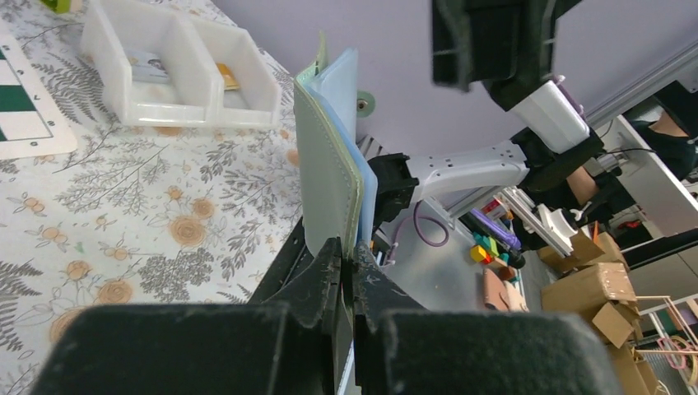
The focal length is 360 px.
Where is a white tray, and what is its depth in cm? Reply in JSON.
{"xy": [193, 43], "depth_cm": 50.0}
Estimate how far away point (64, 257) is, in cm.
32.8
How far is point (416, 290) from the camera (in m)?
0.65
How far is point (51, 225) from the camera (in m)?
0.34
